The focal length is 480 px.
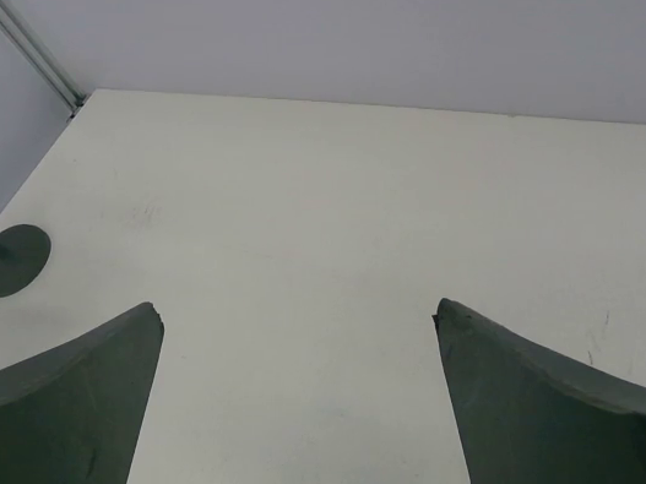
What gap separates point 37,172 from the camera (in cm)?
75.2

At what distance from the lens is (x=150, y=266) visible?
591 mm

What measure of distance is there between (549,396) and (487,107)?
0.573 m

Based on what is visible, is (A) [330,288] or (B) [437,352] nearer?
(B) [437,352]

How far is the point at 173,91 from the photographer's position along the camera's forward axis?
774 mm

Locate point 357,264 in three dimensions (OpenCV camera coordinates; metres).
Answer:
(0.037, 0.024, 0.526)

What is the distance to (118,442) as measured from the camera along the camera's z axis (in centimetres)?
11.2

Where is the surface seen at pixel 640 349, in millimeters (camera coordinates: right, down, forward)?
(274, 93, 418)

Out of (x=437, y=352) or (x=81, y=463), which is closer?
(x=81, y=463)

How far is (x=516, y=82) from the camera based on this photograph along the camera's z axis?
55.6cm

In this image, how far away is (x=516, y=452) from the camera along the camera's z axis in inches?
3.75

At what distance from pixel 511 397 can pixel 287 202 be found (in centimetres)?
51.1

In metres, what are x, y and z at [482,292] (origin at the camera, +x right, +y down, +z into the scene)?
(0.157, 0.050, 0.478)

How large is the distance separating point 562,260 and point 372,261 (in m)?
0.188

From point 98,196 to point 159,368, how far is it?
30.7cm

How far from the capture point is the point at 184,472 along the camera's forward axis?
1.454ft

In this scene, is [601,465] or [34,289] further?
[34,289]

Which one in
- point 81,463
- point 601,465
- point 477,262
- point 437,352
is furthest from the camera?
point 477,262

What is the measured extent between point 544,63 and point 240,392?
1.552 feet

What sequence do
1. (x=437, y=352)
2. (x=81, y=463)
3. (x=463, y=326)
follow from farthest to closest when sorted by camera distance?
1. (x=437, y=352)
2. (x=463, y=326)
3. (x=81, y=463)

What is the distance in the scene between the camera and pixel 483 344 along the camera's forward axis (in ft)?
0.369

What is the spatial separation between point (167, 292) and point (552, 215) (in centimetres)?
43.7

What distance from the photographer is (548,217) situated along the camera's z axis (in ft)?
1.659
